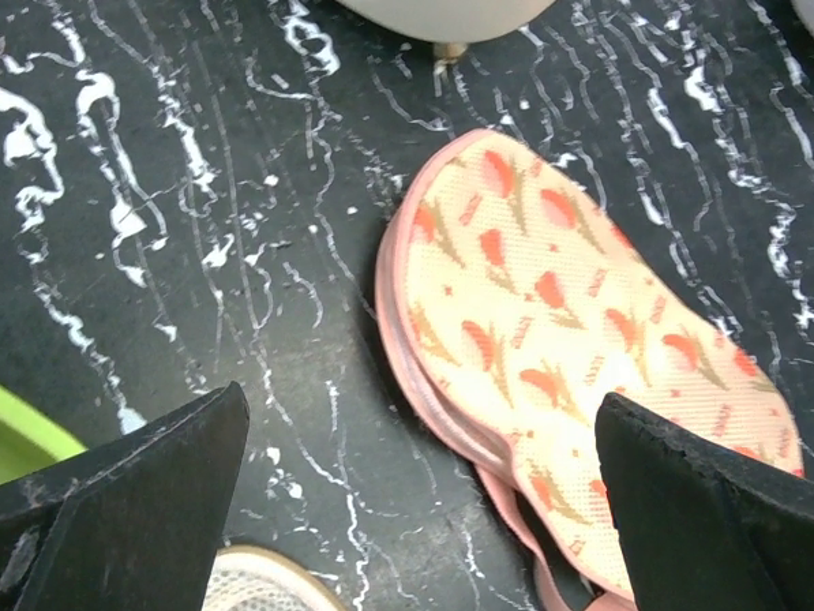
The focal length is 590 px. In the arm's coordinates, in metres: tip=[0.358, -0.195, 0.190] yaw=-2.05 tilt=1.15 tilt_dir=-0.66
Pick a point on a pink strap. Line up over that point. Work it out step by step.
Pink strap: at (611, 610)
Spot straight below the gripper: (299, 443)
Offset right in the image ≈ 0.182 m
Offset up in the image ≈ -0.092 m
Image right, in the arm's axes = (cos(yaw), sin(yaw)) = (cos(-2.05), sin(-2.05)) = (-0.461, -0.887)
Image up, in the arm's axes = (-sin(yaw), cos(yaw)) = (0.887, -0.461)
Move = offset right × image right + offset up × image up = 0.182 × (-0.461, -0.887) + (-0.092) × (0.887, -0.461) = (-0.166, -0.119) m
Target = tip + move = (0.358, -0.195) + (-0.166, -0.119) = (0.192, -0.314) m
Distance to move = √((-0.166)² + (-0.119)²) = 0.204 m
Already lined up (within 0.02 m)? 0.204 ≥ 0.02, so no
